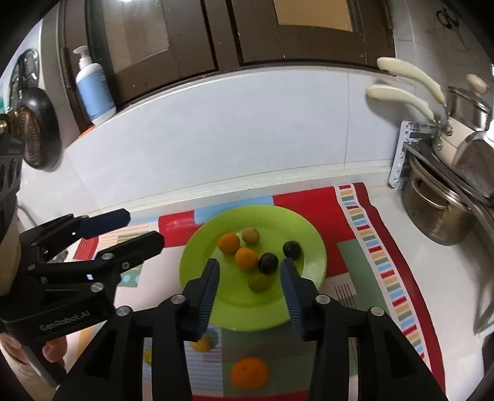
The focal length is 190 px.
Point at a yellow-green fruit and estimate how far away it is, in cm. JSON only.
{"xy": [251, 236], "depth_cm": 29.3}
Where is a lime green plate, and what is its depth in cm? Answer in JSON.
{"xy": [240, 309], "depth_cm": 21.9}
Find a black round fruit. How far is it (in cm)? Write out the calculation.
Position in the image: (292, 250)
Edge pixels: (282, 246), (301, 253)
Size in the image = √((301 − 282)² + (253 − 246)²) = 20 px
Real size ≈ 2.8 cm
Distance from the camera = focal length × real size / size in the image = 190 × 2.8 / 20 = 26.6 cm
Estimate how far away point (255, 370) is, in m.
0.143
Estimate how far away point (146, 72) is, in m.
0.248
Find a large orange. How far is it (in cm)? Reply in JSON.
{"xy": [249, 373], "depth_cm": 14.1}
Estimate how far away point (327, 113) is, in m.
0.274
